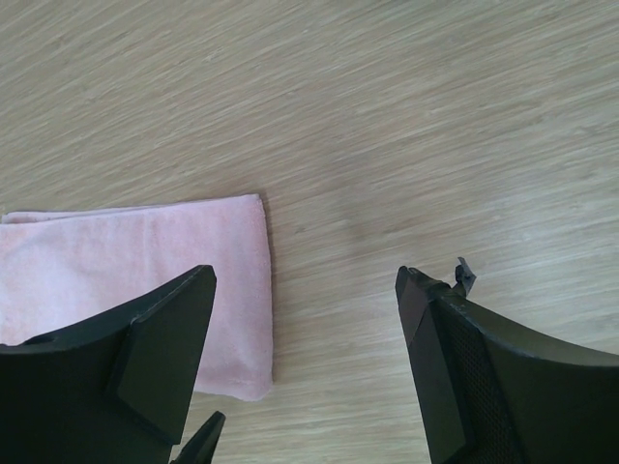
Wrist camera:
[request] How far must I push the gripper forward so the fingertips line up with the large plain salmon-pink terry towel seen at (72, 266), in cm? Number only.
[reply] 16.2
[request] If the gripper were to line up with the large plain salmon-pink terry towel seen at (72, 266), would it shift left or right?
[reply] left
